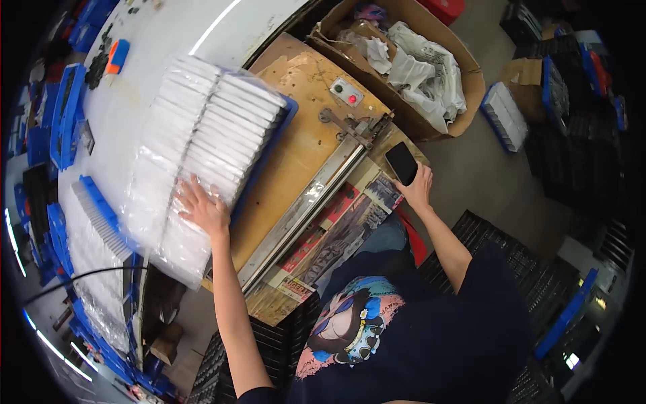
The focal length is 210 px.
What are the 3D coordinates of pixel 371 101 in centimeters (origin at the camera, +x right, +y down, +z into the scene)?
(13.2, -26.4, 52.4)

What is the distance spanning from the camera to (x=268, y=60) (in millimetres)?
476

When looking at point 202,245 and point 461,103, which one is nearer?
point 202,245

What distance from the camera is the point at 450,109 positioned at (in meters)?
0.635

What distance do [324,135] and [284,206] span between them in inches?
9.12

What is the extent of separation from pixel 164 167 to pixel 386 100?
0.644 meters

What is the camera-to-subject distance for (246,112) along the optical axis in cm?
37.6

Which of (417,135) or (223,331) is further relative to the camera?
(417,135)

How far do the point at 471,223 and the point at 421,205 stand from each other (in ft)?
4.197

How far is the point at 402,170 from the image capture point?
60.8cm

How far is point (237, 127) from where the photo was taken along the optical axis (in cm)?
38.4

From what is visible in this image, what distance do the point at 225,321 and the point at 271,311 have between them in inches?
19.75

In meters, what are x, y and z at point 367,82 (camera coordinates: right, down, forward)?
(0.129, -0.341, 0.543)

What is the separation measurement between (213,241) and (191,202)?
0.355 feet

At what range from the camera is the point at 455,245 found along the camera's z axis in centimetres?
38.6

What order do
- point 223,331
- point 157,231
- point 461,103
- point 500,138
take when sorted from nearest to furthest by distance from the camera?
point 223,331, point 157,231, point 461,103, point 500,138

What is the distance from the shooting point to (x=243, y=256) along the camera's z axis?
0.630 meters

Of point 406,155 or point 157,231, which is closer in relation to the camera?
point 157,231

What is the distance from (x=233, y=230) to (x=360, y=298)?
489mm

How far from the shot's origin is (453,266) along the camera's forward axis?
1.181 feet

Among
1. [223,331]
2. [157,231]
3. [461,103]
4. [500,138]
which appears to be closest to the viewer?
[223,331]

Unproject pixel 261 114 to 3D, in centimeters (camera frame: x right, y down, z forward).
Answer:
(-12.5, -16.4, 38.1)

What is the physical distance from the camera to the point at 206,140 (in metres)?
0.391
